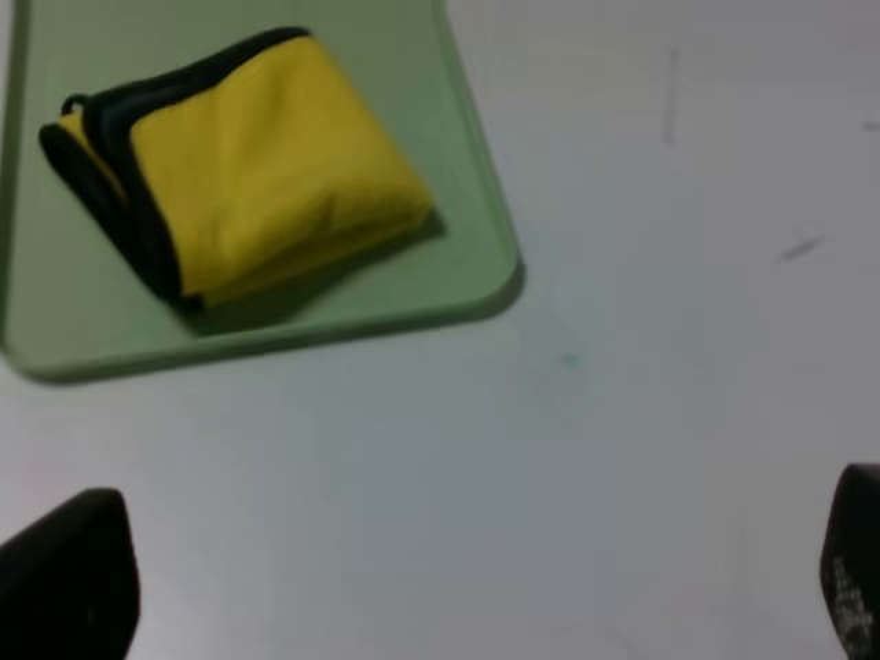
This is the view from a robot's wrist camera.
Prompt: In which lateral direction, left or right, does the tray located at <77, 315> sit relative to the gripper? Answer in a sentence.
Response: Compared with the jaws, the tray located at <77, 315> is off to the left.

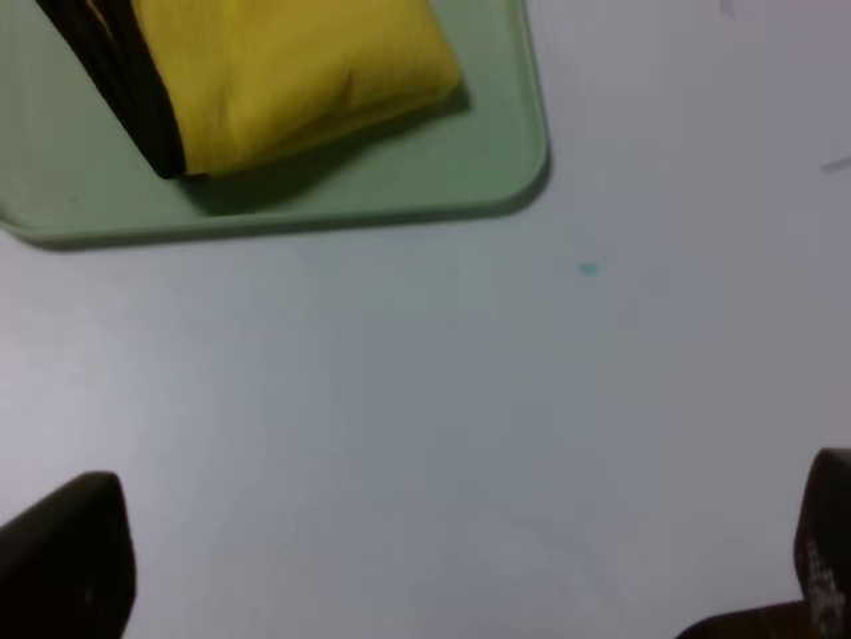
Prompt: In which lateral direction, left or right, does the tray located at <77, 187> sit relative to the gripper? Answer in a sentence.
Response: Compared with the jaws, the tray located at <77, 187> is off to the left.

